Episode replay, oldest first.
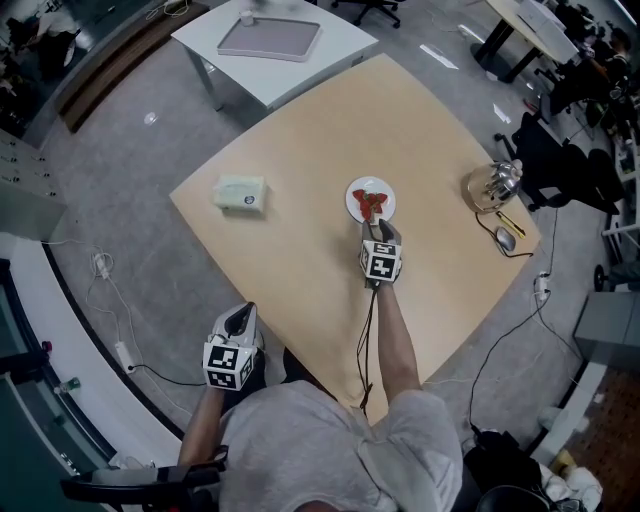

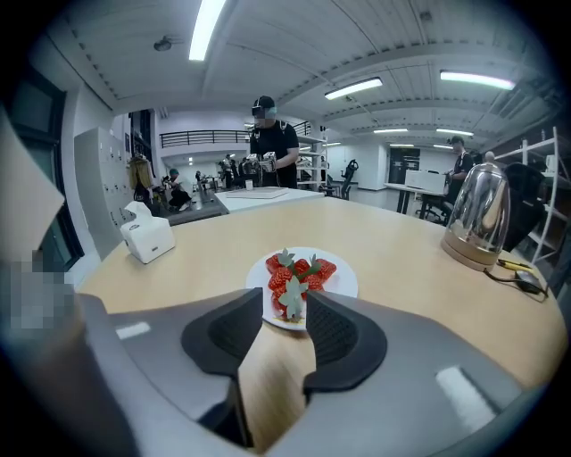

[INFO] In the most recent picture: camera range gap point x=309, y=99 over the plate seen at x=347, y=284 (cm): 250.2
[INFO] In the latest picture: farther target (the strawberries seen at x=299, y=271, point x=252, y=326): strawberries seen at x=299, y=271
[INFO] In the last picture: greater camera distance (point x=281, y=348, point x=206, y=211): point x=206, y=211
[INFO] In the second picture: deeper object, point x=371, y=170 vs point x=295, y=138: point x=371, y=170
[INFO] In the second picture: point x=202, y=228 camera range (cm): 39.3
